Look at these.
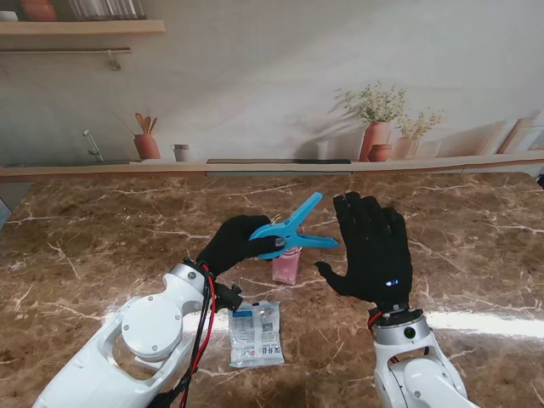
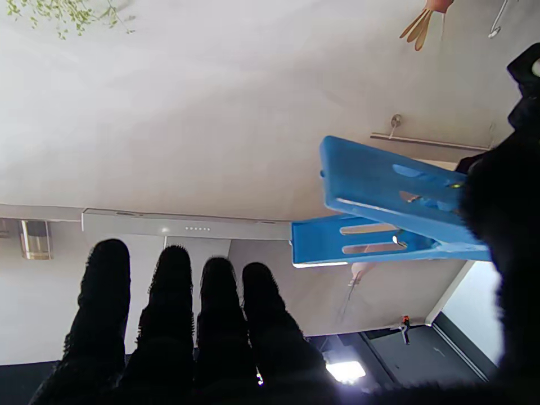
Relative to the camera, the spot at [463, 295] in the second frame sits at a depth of 1318 millimetres.
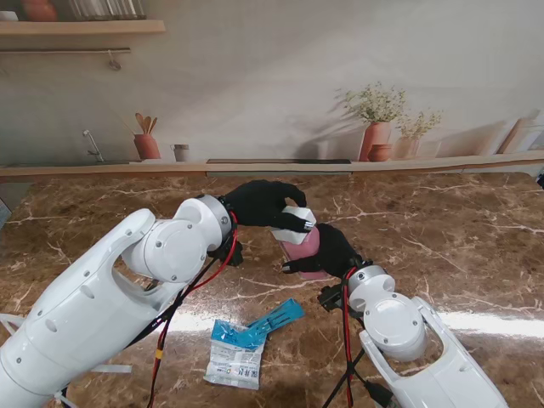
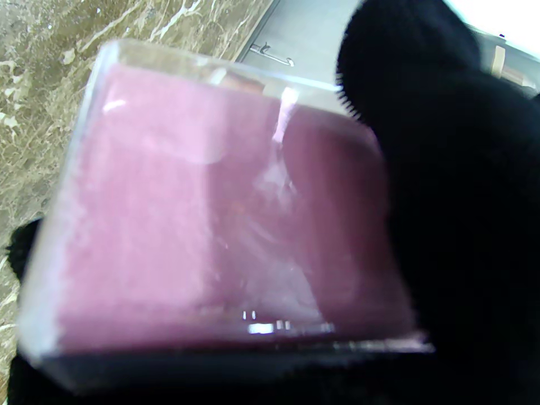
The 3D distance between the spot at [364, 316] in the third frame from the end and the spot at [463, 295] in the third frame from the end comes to 461 millimetres.
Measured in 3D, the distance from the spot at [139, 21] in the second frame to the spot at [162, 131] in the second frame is 204 millimetres.
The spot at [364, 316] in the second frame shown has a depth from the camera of 1148 millimetres.
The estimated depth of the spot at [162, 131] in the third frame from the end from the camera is 629 millimetres.
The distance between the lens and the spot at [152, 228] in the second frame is 710 millimetres.
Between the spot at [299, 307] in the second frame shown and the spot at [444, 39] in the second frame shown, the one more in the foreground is the spot at [444, 39] in the second frame shown.
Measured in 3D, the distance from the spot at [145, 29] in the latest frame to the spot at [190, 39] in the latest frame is 122 millimetres.
